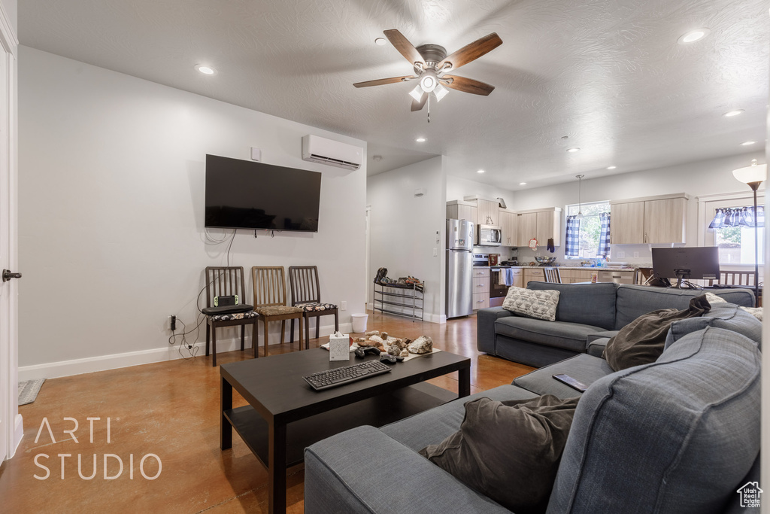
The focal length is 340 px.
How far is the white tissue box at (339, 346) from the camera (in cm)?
209.4
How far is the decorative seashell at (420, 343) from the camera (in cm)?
227.7
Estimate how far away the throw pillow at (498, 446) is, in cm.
78.6
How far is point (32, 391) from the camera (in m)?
2.652
